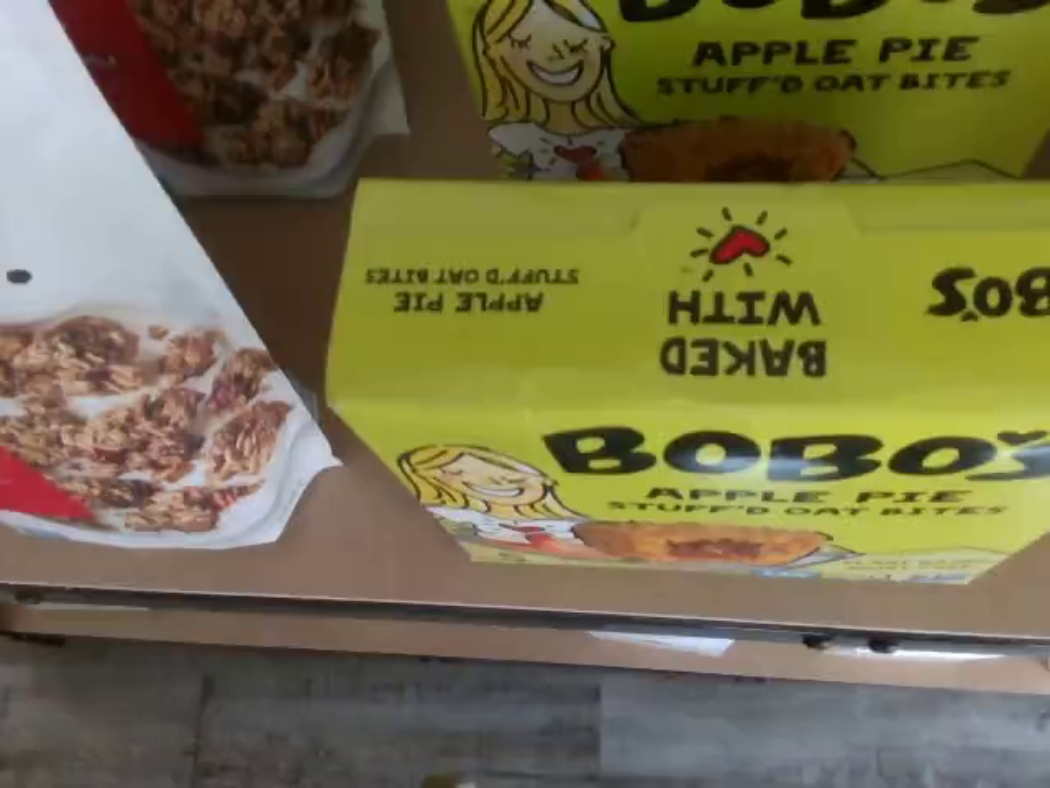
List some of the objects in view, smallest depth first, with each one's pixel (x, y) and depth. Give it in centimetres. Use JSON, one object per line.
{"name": "yellow snack box", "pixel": [824, 381], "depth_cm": 17.2}
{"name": "white granola bag", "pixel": [140, 404], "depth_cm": 25.0}
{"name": "yellow snack box", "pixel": [688, 91], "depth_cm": 25.9}

